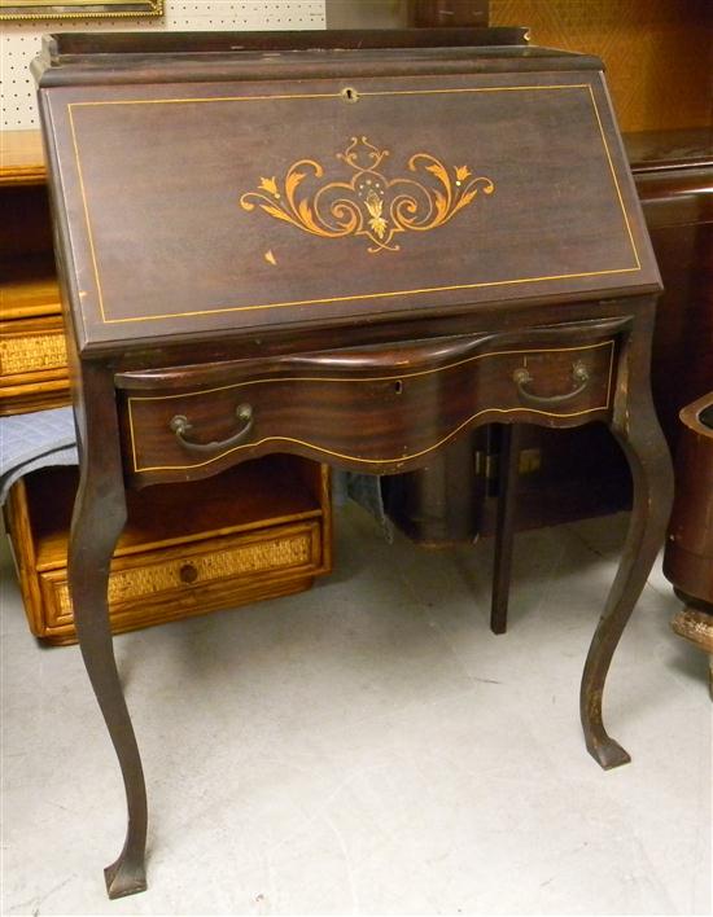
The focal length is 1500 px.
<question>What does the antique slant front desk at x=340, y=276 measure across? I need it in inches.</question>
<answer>28.8 inches</answer>
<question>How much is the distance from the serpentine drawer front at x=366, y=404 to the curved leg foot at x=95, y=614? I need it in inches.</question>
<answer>17.0 inches</answer>
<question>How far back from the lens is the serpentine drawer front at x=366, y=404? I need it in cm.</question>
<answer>188.9 centimetres</answer>
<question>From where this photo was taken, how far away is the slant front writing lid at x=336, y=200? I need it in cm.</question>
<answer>187.3 centimetres</answer>
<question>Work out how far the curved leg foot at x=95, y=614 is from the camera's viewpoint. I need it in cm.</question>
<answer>189.9 centimetres</answer>
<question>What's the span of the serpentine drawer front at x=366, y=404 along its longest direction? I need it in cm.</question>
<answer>61.2 centimetres</answer>
